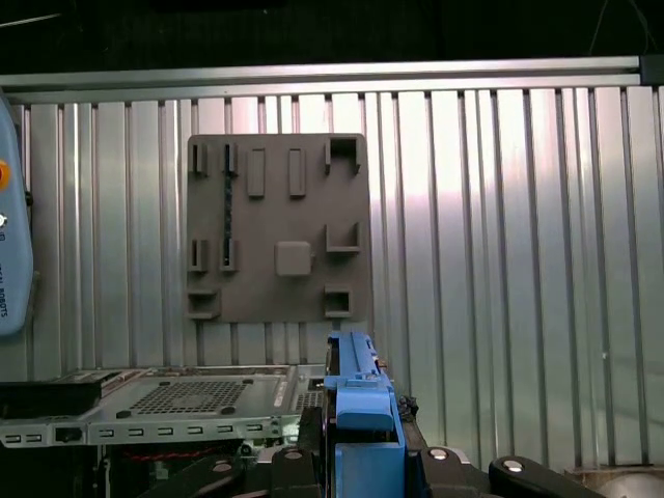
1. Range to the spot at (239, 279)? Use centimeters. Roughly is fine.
Approximately 47 centimeters.
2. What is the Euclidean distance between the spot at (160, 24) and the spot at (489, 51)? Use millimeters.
Roughly 1050 millimeters.
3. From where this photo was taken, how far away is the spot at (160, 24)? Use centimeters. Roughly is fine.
I'd estimate 129 centimeters.
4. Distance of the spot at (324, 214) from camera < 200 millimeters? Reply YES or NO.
NO
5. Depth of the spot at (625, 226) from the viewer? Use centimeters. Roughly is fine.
The camera is 49 centimeters from the spot at (625, 226).
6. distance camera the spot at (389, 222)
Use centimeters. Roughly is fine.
Approximately 48 centimeters.
